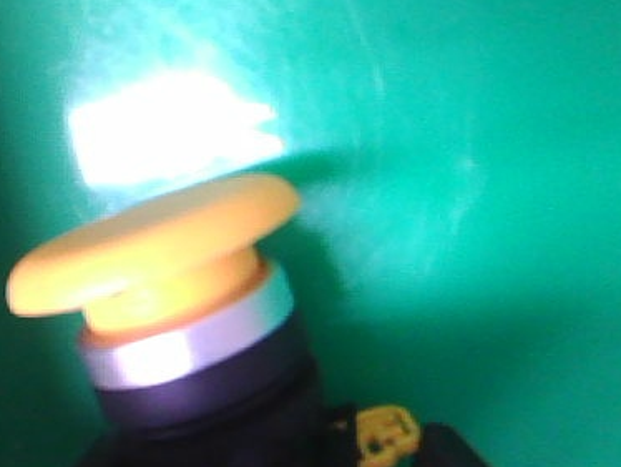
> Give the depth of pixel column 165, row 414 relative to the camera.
about 3.8 in
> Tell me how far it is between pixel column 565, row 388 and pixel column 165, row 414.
about 2.6 in
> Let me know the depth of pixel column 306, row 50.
about 4.8 in
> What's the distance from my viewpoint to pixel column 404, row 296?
about 5.1 in
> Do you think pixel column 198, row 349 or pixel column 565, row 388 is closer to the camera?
pixel column 198, row 349
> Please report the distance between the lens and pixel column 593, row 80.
about 4.8 in
